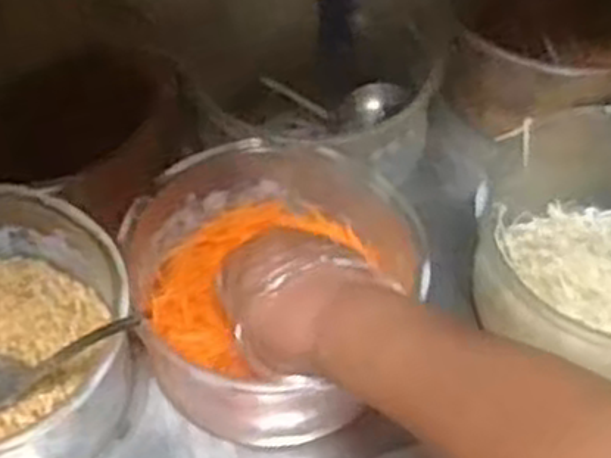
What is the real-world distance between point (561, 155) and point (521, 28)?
10.1 cm

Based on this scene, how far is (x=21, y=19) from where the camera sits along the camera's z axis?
0.77 metres

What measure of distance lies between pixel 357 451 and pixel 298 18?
1.143 ft

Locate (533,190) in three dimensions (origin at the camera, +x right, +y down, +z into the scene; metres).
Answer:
(0.162, -0.026, 0.793)

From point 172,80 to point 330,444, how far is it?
0.26m

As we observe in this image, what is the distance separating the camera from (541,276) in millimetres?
693

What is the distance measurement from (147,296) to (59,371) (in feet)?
0.24

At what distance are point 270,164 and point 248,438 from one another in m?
0.18

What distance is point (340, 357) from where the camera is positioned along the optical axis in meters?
0.52

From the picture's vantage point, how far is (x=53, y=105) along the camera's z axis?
0.81 m

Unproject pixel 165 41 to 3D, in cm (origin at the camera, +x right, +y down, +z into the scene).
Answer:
(-10.1, -13.4, 79.9)

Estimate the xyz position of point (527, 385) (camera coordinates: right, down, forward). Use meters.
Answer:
(0.086, 0.061, 0.427)

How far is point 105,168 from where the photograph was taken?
2.408 feet

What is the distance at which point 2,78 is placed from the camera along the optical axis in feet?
2.58

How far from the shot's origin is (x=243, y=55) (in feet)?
2.72

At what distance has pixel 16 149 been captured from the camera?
81.1 cm

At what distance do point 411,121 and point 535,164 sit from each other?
0.10 m

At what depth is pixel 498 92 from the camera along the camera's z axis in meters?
0.79
